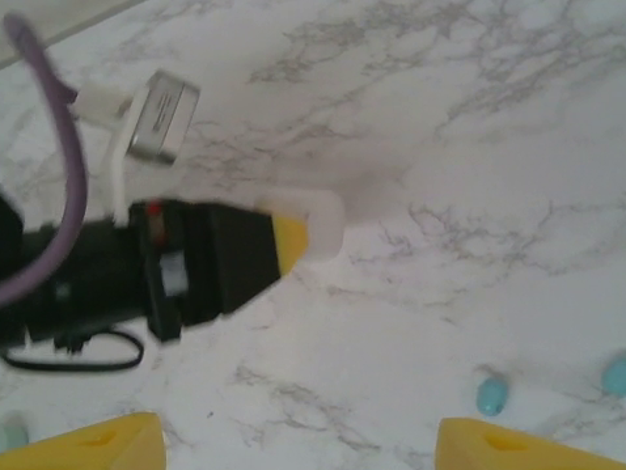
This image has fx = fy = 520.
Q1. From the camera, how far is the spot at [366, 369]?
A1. 354 millimeters

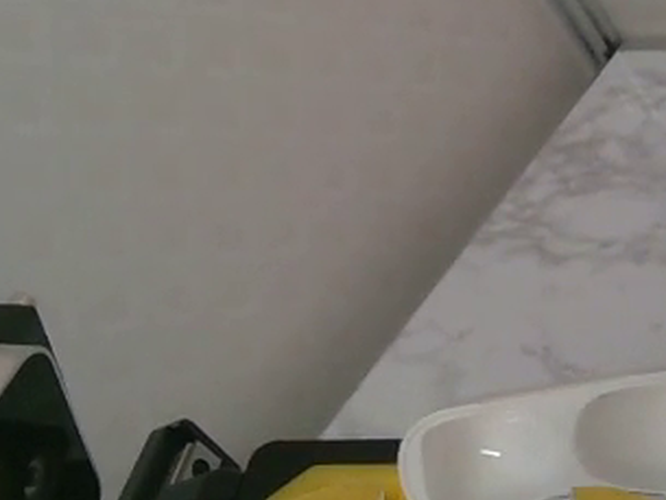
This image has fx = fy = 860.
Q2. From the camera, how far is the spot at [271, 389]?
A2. 783 millimeters

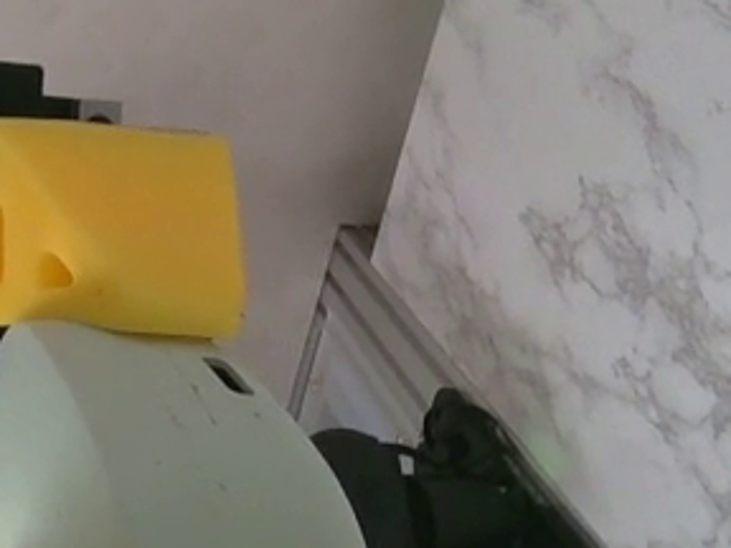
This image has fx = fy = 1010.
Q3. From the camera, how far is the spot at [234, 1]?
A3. 709 millimeters

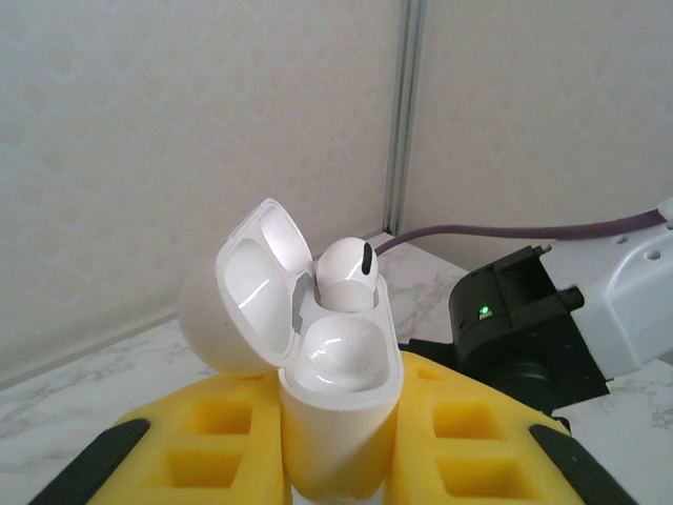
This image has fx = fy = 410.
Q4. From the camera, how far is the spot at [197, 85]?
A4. 560 millimeters

